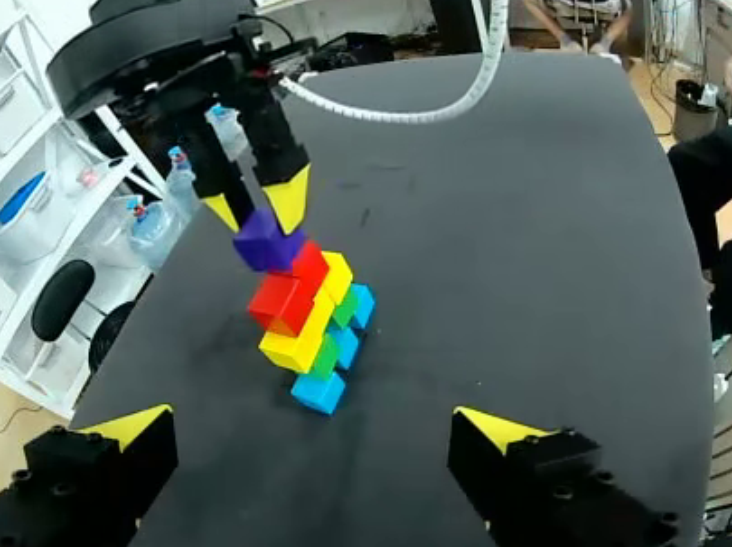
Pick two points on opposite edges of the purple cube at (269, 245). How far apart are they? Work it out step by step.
Real size: about 3.7 cm
Opposite edges: (242, 227), (291, 259)
Apparent size = sqrt((291 - 242)^2 + (259 - 227)^2) = 59 px
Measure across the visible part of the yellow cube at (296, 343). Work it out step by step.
Real size: about 5.3 cm
Opposite edges: (275, 361), (330, 317)
Apparent size = sqrt((330 - 275)^2 + (361 - 317)^2) = 70 px
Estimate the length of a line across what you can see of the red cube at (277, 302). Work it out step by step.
Real size: about 3.9 cm
Opposite edges: (256, 290), (305, 318)
Apparent size = sqrt((305 - 256)^2 + (318 - 290)^2) = 56 px
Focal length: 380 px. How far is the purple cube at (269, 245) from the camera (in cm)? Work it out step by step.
Depth = focal length * real size / apparent size = 380 * 3.7 / 59 = 23.8 cm
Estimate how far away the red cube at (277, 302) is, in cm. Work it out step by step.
Depth = focal length * real size / apparent size = 380 * 3.9 / 56 = 26.5 cm
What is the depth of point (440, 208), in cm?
40.4
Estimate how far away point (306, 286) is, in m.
0.265
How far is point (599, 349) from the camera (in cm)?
24.2
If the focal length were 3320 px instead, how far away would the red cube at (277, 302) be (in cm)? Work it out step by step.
Depth = focal length * real size / apparent size = 3320 * 3.9 / 56 = 231.2 cm
